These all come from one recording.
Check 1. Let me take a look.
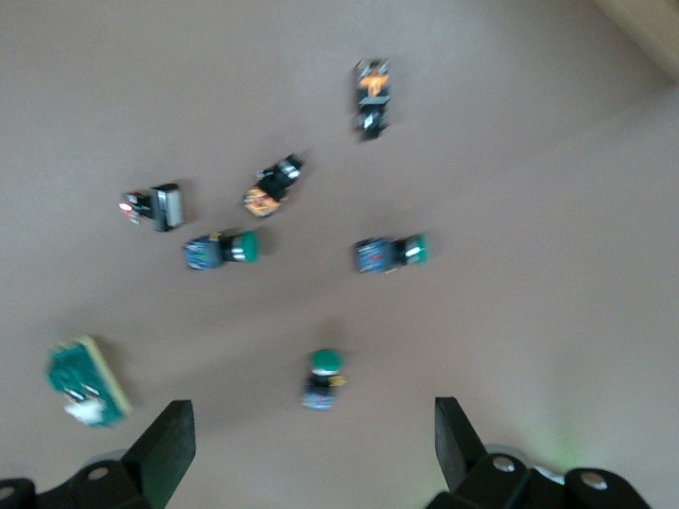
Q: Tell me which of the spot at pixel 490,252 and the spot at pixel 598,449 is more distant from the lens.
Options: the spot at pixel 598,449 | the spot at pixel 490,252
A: the spot at pixel 598,449
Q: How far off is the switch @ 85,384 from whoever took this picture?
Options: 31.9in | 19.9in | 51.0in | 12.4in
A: 19.9in
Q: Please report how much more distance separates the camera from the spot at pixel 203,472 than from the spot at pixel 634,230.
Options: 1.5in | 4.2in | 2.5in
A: 4.2in
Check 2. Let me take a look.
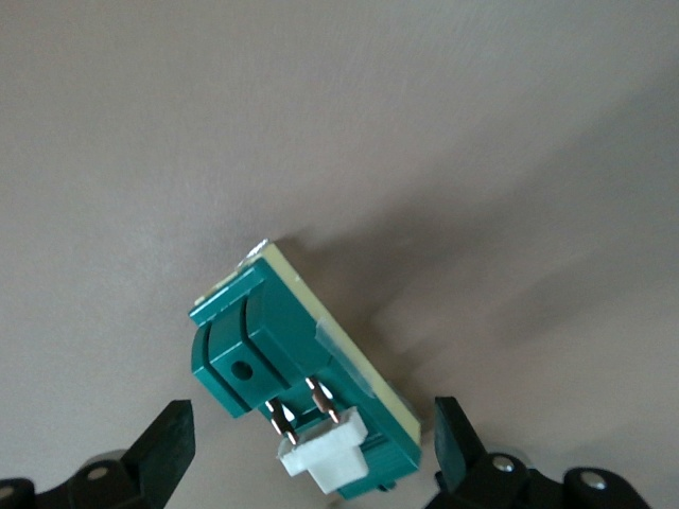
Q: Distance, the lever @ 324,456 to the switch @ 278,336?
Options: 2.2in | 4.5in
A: 2.2in
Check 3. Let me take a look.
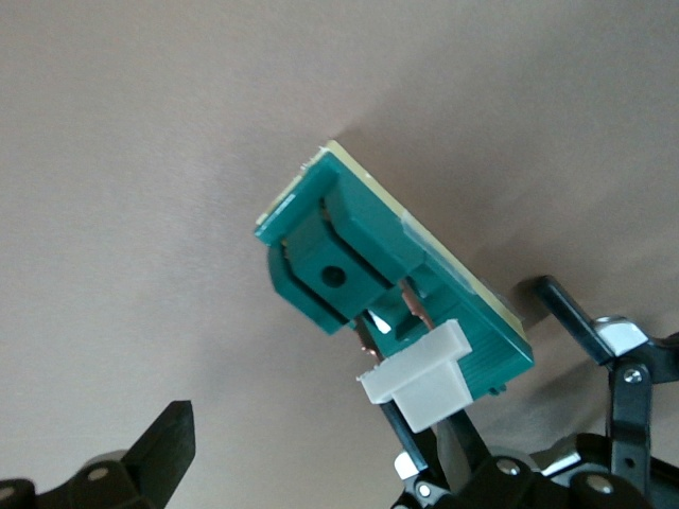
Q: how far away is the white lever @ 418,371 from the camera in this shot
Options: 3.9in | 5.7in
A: 5.7in
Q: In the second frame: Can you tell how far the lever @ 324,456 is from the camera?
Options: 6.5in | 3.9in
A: 6.5in
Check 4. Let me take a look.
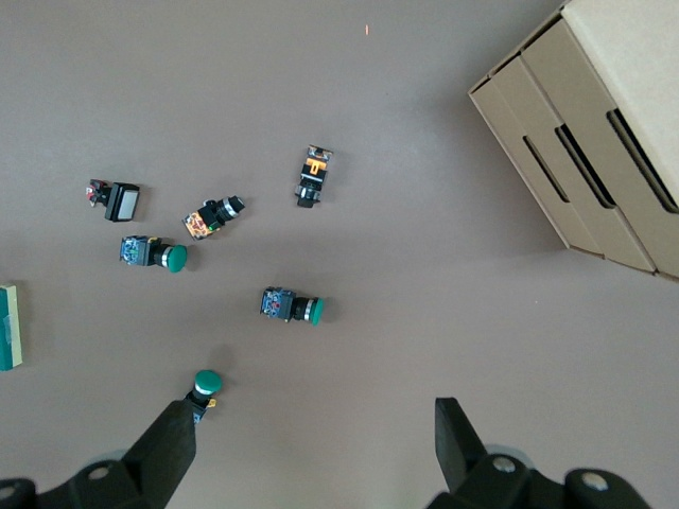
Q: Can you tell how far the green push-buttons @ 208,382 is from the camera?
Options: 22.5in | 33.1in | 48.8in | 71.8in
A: 22.5in
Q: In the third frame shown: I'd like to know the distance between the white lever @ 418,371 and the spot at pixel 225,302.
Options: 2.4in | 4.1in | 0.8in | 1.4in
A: 4.1in
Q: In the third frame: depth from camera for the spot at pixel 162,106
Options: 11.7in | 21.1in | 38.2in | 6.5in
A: 6.5in
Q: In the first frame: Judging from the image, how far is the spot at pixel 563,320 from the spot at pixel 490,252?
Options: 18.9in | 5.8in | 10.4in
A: 5.8in
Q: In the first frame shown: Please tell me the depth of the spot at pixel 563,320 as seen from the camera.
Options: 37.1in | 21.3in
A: 21.3in
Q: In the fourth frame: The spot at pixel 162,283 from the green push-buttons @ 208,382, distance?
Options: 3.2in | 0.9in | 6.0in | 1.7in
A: 6.0in
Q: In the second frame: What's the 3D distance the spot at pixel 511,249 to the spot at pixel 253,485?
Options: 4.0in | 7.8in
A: 7.8in
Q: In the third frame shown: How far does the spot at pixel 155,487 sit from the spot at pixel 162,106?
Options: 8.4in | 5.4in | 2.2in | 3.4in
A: 5.4in
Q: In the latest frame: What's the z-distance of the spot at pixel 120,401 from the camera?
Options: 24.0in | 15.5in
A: 24.0in
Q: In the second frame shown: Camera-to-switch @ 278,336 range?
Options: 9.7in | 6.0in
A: 6.0in
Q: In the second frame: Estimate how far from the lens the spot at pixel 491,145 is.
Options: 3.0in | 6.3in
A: 6.3in
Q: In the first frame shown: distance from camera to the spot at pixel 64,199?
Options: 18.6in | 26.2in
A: 18.6in
